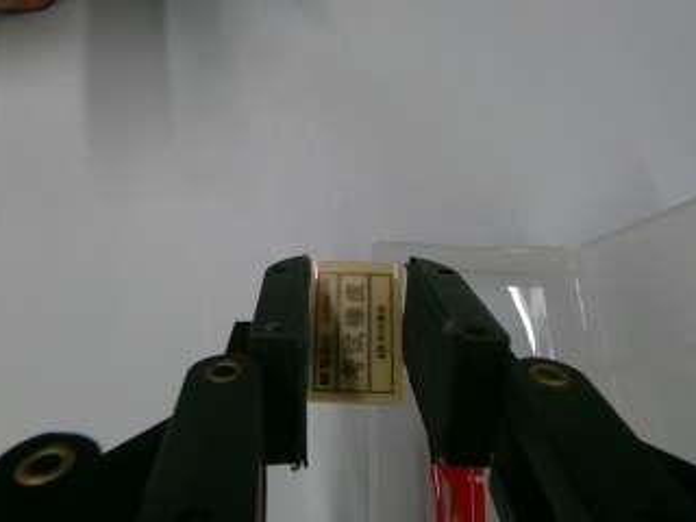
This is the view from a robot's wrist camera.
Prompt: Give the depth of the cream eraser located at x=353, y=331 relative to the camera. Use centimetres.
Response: About 9.7 cm.

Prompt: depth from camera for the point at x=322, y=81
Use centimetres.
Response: Roughly 22.7 cm from the viewpoint.

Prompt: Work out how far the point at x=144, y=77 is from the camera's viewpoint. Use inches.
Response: About 8.8 in.

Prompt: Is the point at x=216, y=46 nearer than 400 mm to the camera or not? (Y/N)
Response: Y

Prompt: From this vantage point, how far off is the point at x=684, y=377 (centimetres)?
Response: Its depth is about 14.5 cm.

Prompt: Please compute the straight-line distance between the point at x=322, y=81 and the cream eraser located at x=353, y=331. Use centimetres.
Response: Approximately 16.6 cm.

